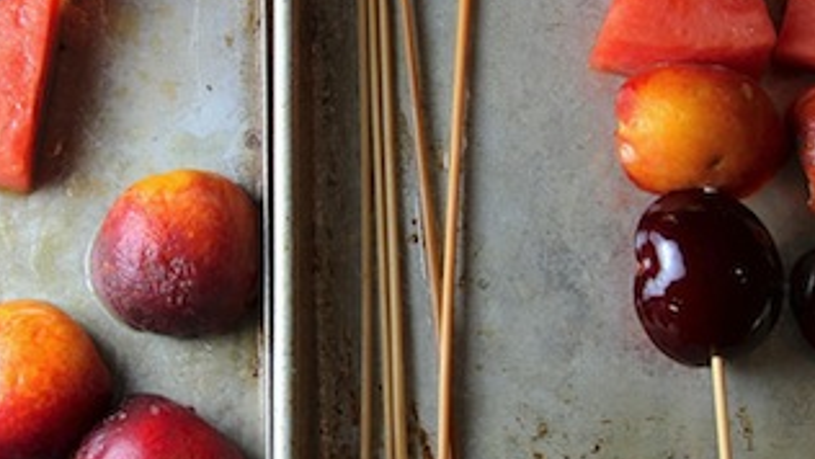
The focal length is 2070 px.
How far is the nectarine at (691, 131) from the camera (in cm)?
62.5
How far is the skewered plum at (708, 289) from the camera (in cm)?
60.7
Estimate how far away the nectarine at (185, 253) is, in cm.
62.0
